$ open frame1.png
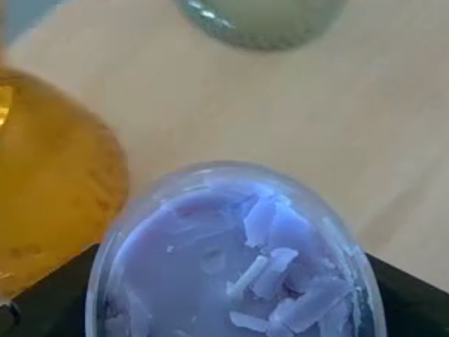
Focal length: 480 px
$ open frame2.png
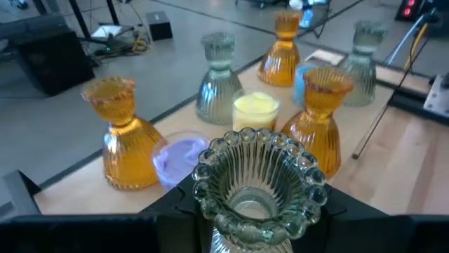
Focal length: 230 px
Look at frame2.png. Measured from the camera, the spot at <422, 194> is 15.2 inches away.
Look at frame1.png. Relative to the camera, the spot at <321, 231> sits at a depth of 3.4 inches.
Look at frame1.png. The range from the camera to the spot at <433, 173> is 7.3 inches.
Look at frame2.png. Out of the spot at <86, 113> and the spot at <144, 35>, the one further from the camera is the spot at <144, 35>.
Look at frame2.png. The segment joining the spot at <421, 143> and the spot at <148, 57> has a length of 109.0 inches.
